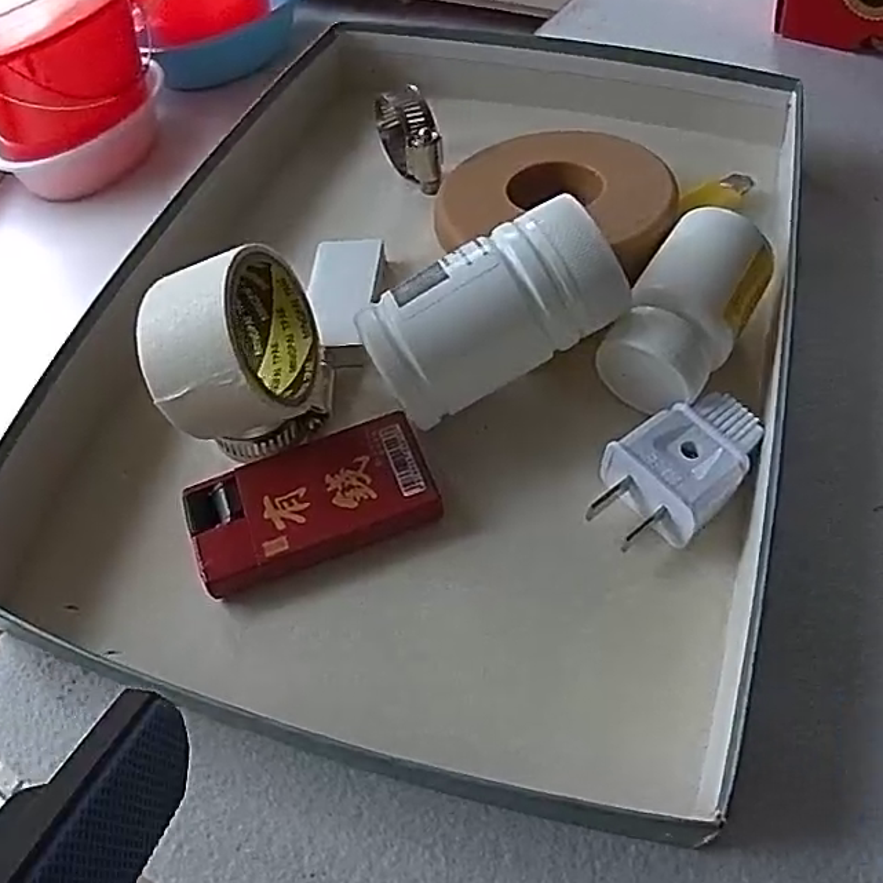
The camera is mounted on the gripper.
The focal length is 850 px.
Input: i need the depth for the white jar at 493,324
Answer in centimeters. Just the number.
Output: 21.8
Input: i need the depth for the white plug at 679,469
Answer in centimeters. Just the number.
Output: 22.3
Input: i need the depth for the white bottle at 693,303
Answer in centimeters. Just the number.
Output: 23.4
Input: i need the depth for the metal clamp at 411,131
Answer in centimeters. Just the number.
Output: 29.1
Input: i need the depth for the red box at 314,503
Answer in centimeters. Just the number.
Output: 22.0
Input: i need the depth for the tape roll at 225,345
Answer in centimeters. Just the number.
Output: 19.5
